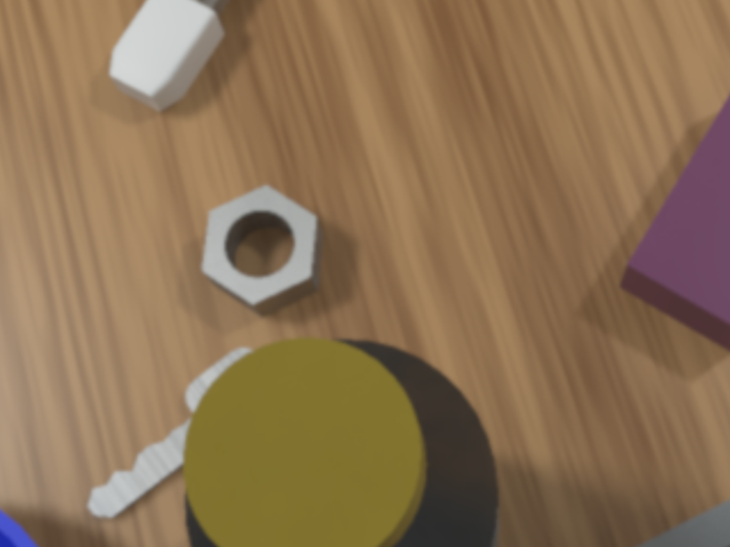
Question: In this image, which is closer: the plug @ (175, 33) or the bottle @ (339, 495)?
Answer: the bottle

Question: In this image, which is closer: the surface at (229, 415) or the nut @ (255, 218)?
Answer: the surface at (229, 415)

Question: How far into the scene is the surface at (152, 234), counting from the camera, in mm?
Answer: about 332 mm

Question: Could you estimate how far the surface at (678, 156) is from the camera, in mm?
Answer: about 325 mm

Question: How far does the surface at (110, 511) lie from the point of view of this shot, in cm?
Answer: about 31.2 cm

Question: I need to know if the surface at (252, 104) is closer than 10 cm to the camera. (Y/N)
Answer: N

